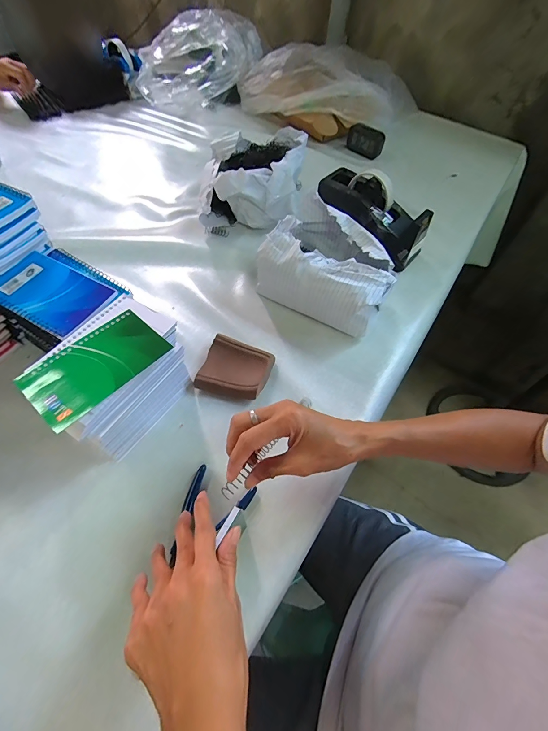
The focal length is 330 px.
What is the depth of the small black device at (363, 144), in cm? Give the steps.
Endpoints: (347, 134), (382, 149)
Physical span ≈ 9.5 cm
Apparent span = √((382 - 347)² + (149 - 134)²) = 38 px
Distance = focal length · physical span / apparent span = 330 · 9.5 / 38 = 82.5 cm
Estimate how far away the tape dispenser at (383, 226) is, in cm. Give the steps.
Endpoints: (332, 171), (418, 254)
Physical span ≈ 20.6 cm
Apparent span = √((418 - 332)² + (254 - 171)²) = 120 px
Distance = focal length · physical span / apparent span = 330 · 20.6 / 120 = 56.7 cm
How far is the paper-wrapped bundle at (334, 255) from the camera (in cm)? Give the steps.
Endpoints: (267, 234), (382, 302)
Physical span ≈ 20.7 cm
Apparent span = √((382 - 267)² + (302 - 234)²) = 134 px
Distance = focal length · physical span / apparent span = 330 · 20.7 / 134 = 51.0 cm
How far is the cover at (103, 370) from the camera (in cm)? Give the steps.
Endpoints: (35, 409), (147, 324)
Physical span ≈ 14.3 cm
Apparent span = √((147 - 35)² + (409 - 324)²) = 141 px
Distance = focal length · physical span / apparent span = 330 · 14.3 / 141 = 33.5 cm
